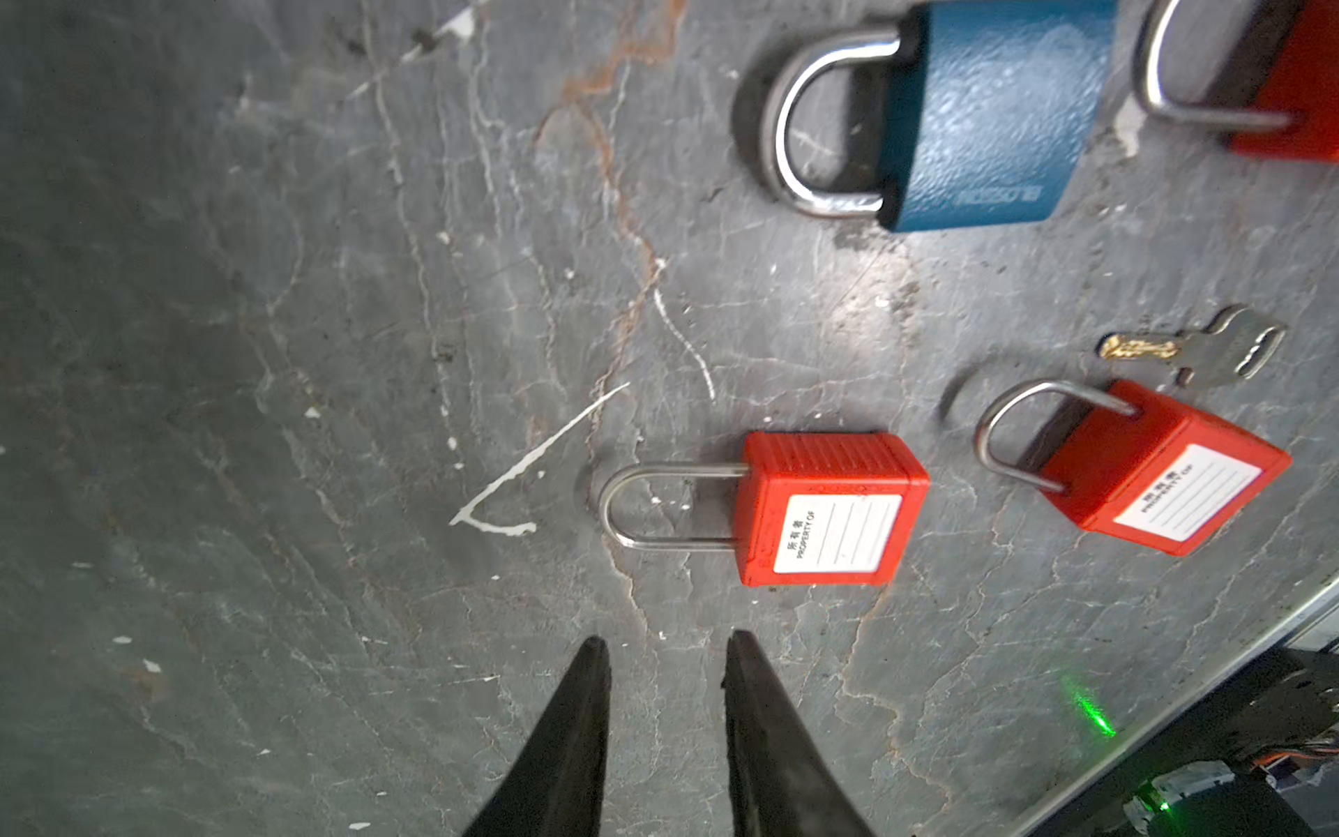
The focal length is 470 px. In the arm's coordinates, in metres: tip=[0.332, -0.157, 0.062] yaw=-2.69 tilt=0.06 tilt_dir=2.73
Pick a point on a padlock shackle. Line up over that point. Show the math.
Padlock shackle: pixel (657, 469)
Where the gripper would land: (656, 483)
Gap right in the image: about 0.000 m
Gap up in the image: about 0.007 m
Image right, in the arm's axes = (cos(yaw), sin(yaw)) = (cos(-2.69), sin(-2.69)) = (-0.900, -0.436)
Image up, in the arm's axes = (-sin(yaw), cos(yaw)) = (0.436, -0.900)
Move = gap right * image right + gap up * image up = 0.000 * (-0.900, -0.436) + 0.007 * (0.436, -0.900) = (0.003, -0.006) m
New position = tip + move = (0.332, -0.157) + (0.003, -0.006) = (0.335, -0.163) m
Length of the move = sqrt(0.003^2 + (-0.006)^2) = 0.007 m
Lined up before moving (within 0.02 m)? 0.007 < 0.02, so yes
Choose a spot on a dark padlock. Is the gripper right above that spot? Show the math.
Dark padlock: pixel (997, 68)
Where the gripper would land: (656, 483)
Gap right in the image: about 0.063 m
Gap up in the image: about 0.097 m
Image right, in the arm's axes = (cos(yaw), sin(yaw)) = (cos(-2.69), sin(-2.69)) = (-0.900, -0.436)
Image up, in the arm's axes = (-sin(yaw), cos(yaw)) = (0.436, -0.900)
Move = gap right * image right + gap up * image up = 0.063 * (-0.900, -0.436) + 0.097 * (0.436, -0.900) = (-0.014, -0.115) m
New position = tip + move = (0.332, -0.157) + (-0.014, -0.115) = (0.318, -0.272) m
Length of the move = sqrt((-0.014)^2 + (-0.115)^2) = 0.116 m
Lined up (within 0.02 m)? 0.116 >= 0.02, so no
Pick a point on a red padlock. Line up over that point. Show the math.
Red padlock: pixel (1155, 469)
Where the gripper would land: (656, 483)
Gap right in the image: about 0.133 m
Gap up in the image: about 0.013 m
Image right, in the arm's axes = (cos(yaw), sin(yaw)) = (cos(-2.69), sin(-2.69)) = (-0.900, -0.436)
Image up, in the arm's axes = (-sin(yaw), cos(yaw)) = (0.436, -0.900)
Move = gap right * image right + gap up * image up = 0.133 * (-0.900, -0.436) + 0.013 * (0.436, -0.900) = (-0.114, -0.070) m
New position = tip + move = (0.332, -0.157) + (-0.114, -0.070) = (0.218, -0.227) m
Length of the move = sqrt((-0.114)^2 + (-0.070)^2) = 0.134 m
Lined up before moving (within 0.02 m)? 0.134 >= 0.02, so no
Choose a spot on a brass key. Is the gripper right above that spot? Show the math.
Brass key: pixel (1215, 356)
Where the gripper would land: (656, 483)
Gap right in the image: about 0.158 m
Gap up in the image: about 0.035 m
Image right, in the arm's axes = (cos(yaw), sin(yaw)) = (cos(-2.69), sin(-2.69)) = (-0.900, -0.436)
Image up, in the arm's axes = (-sin(yaw), cos(yaw)) = (0.436, -0.900)
Move = gap right * image right + gap up * image up = 0.158 * (-0.900, -0.436) + 0.035 * (0.436, -0.900) = (-0.127, -0.100) m
New position = tip + move = (0.332, -0.157) + (-0.127, -0.100) = (0.205, -0.257) m
Length of the move = sqrt((-0.127)^2 + (-0.100)^2) = 0.162 m
Lined up (within 0.02 m)? 0.162 >= 0.02, so no
